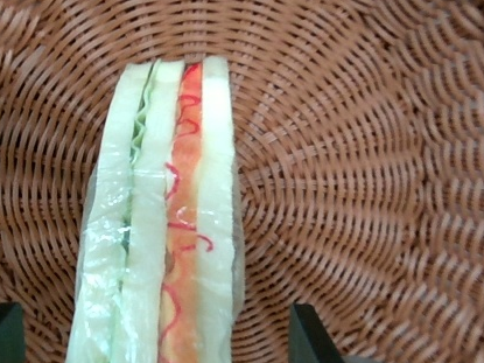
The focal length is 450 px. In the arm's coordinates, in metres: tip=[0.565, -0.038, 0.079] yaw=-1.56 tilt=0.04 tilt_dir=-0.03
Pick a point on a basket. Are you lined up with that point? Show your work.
Basket: pixel (385, 42)
Where the gripper would land: (159, 310)
Offset right in the picture ≈ 0.106 m
Offset up in the picture ≈ 0.103 m
Picture right, in the arm's axes = (cos(yaw), sin(yaw)) = (cos(-1.56), sin(-1.56)) = (0.011, -1.000)
Picture up, in the arm's axes = (-sin(yaw), cos(yaw)) = (1.000, 0.011)
Move = offset right * picture right + offset up * picture up = 0.106 * (0.011, -1.000) + 0.103 * (1.000, 0.011) = (0.104, -0.105) m
Target = tip + move = (0.565, -0.038) + (0.104, -0.105) = (0.669, -0.143) m
Distance to move = sqrt(0.104^2 + (-0.105)^2) = 0.148 m
Lined up (within 0.02 m)? 0.148 >= 0.02, so no
